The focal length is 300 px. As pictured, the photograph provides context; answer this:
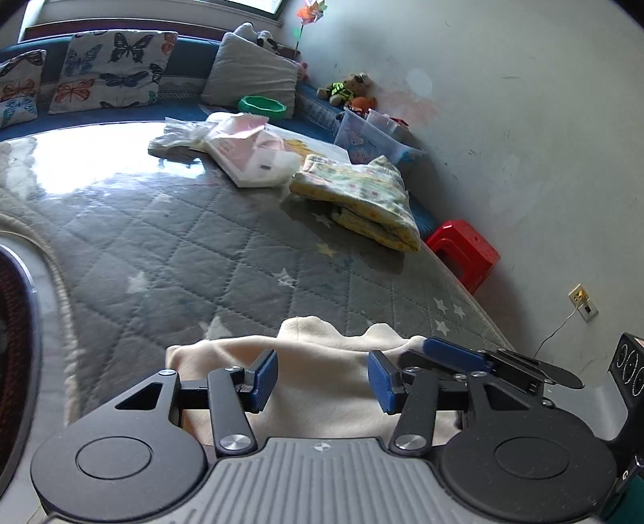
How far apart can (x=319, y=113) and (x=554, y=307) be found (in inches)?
65.79

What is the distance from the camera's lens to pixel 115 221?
224 mm

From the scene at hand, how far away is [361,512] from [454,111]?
5.572 feet

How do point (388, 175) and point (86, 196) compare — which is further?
point (388, 175)

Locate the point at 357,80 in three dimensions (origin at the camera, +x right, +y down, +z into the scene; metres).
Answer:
(0.219, -1.147, 1.640)

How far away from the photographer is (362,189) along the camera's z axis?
422 mm

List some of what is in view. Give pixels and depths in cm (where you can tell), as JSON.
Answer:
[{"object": "pink-and-white plastic bag", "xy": [249, 149], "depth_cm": 31.9}, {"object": "red stool", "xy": [463, 254], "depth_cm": 116.1}, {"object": "folded yellow patterned blanket", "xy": [362, 198]}, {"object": "round black inset", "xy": [11, 343]}, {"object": "cream garment", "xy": [322, 387], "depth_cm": 17.6}]

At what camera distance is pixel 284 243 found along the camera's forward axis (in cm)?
30.4

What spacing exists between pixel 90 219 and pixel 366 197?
342mm

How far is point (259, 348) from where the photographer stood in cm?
16.7

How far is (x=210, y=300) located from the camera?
21.5 centimetres

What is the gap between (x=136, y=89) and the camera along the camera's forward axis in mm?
1124

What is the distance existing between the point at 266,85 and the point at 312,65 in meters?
0.608

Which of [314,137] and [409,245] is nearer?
[409,245]

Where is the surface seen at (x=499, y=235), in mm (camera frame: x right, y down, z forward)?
(876, -143, 1307)

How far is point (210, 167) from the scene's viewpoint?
0.353 meters

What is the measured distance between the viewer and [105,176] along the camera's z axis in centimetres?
25.8

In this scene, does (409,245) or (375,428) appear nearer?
(375,428)
